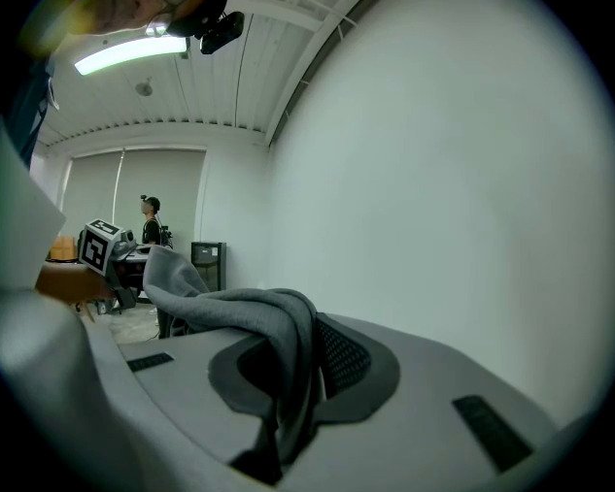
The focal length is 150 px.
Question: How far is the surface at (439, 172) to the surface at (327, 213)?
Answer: Approx. 48.4 cm.

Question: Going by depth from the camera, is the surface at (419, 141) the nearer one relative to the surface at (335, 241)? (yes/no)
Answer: Yes.

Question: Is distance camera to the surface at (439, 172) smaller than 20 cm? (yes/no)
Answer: No.

